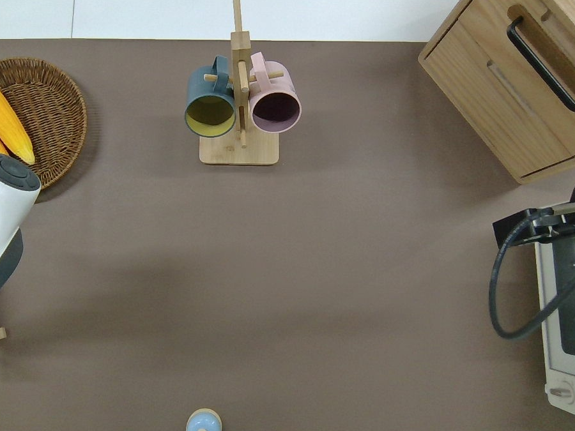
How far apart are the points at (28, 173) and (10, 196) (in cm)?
4.6
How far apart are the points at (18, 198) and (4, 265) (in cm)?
7.7
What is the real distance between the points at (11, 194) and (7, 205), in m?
0.01
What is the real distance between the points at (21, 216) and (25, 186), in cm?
3.5
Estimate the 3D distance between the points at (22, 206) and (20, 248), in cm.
4.9
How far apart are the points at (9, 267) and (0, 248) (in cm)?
2.2
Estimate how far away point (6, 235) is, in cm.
48.6
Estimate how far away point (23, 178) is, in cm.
51.2
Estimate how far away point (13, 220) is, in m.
0.50
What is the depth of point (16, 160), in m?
0.53
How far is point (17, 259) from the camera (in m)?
0.50
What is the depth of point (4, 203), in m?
0.49
